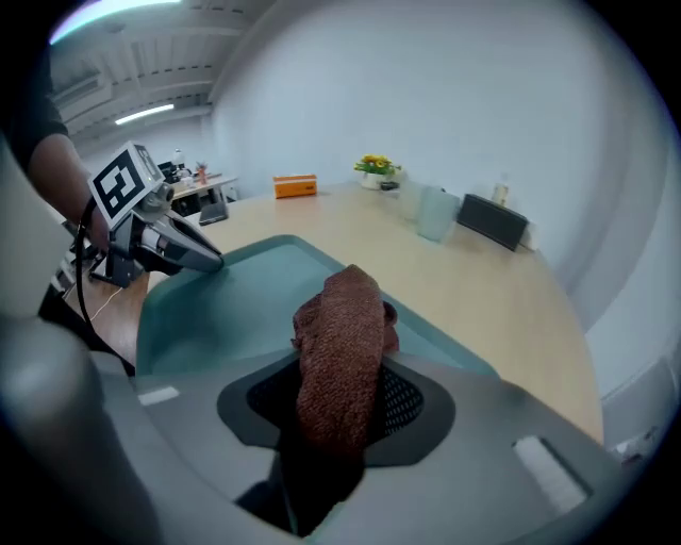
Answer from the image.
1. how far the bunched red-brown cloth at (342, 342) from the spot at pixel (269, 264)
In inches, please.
Measured point to point, the bunched red-brown cloth at (342, 342) and the spot at pixel (269, 264) are 7.1 inches apart.
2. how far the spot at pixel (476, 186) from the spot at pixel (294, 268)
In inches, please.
Measured point to point, the spot at pixel (476, 186) and the spot at pixel (294, 268) are 33.4 inches apart.
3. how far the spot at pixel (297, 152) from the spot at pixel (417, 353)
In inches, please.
Measured point to point, the spot at pixel (297, 152) and the spot at pixel (417, 353) are 60.2 inches apart.
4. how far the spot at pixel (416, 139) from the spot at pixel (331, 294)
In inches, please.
Measured point to point, the spot at pixel (416, 139) and the spot at pixel (331, 294) are 36.4 inches apart.
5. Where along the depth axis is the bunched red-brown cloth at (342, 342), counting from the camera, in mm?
The estimated depth of the bunched red-brown cloth at (342, 342) from the camera is 76 millimeters.
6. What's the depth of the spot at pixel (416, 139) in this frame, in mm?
The z-distance from the camera to the spot at pixel (416, 139) is 622 millimeters.
